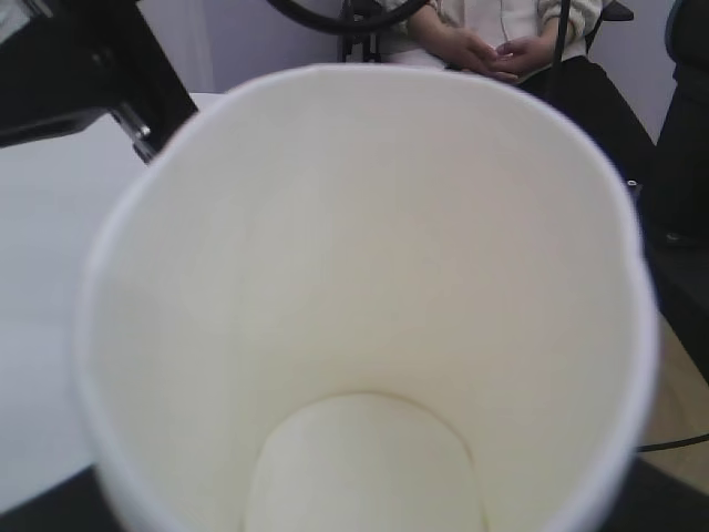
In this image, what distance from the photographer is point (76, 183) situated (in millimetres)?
497

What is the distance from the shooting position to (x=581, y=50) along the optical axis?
1.355 meters

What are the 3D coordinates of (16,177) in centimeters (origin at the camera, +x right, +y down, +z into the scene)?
(-31.0, -6.4, 50.4)

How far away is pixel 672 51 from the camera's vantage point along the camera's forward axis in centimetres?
36.0

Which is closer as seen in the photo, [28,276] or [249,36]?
[28,276]

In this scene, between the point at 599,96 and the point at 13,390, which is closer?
the point at 13,390

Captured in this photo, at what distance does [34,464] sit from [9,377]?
72 millimetres

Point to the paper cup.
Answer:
[366,278]

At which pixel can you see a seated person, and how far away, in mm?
(487,33), 1285 mm

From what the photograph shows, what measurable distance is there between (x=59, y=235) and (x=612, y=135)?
3.648ft

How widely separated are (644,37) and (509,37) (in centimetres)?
40.7

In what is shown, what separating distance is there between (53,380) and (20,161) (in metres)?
0.307

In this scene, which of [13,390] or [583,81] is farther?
[583,81]

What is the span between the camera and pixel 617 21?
1.315 meters

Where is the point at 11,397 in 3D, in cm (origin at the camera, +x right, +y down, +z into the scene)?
(-18.9, 8.2, 30.4)

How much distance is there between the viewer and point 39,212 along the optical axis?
1.502 ft

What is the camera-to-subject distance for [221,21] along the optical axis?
118.8 centimetres

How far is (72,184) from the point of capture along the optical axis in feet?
1.625

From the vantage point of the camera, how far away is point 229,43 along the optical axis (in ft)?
4.033
